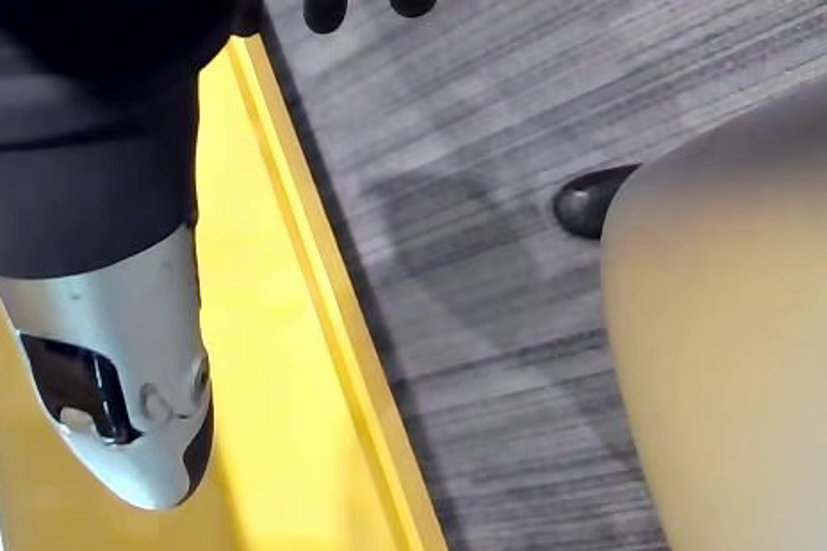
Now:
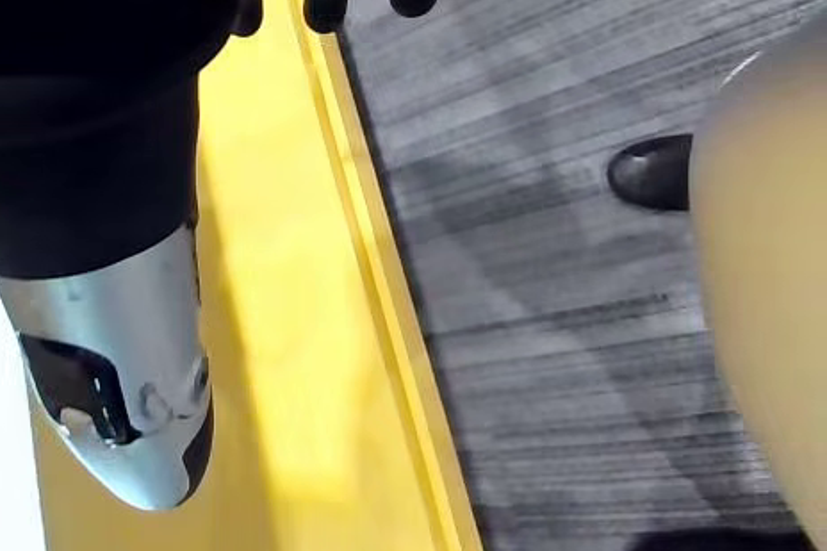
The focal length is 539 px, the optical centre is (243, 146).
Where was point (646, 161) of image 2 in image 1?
[587, 195]
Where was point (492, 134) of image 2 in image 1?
[442, 176]
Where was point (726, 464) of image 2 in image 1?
hidden
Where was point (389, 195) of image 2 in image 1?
[348, 243]
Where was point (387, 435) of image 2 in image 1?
[361, 497]
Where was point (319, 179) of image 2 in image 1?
[275, 237]
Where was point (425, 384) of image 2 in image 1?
[395, 438]
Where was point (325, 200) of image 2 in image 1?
[282, 258]
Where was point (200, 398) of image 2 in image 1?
on the gripper
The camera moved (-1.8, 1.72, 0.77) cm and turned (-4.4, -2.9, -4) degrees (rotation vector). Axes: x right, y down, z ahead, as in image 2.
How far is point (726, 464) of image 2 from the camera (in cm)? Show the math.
In image 1: hidden, so can't triangulate
Depth ≈ 46.5 cm
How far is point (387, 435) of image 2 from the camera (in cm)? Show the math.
In image 1: (361, 497)
Lens distortion: small
Without the rotation = (361, 497) rotated by (4.4, 2.9, 4) degrees = (361, 452)
Disparity in x = 361 − 387 = -26 px
Pixels from centre = 361 − 243 = 118 px
Depth = (focal length × move right − pixels from centre × move ahead) ÷ disparity = (539 × (-1.8) − 118 × 0.77) ÷ (-26) = (-970.2 − 90.86) ÷ (-26) = -1061.06 ÷ (-26) = 40.8 cm
